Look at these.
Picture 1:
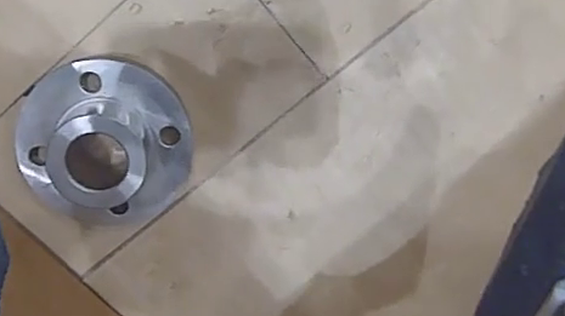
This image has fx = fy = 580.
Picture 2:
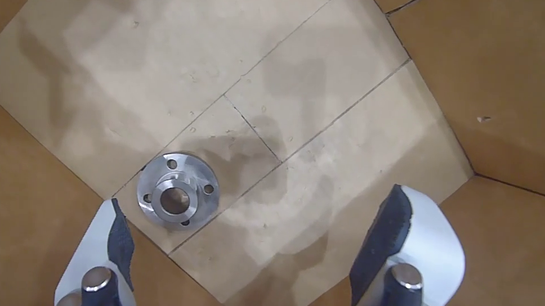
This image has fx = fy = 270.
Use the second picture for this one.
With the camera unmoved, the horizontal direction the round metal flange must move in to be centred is right.
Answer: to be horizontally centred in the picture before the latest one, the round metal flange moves right.
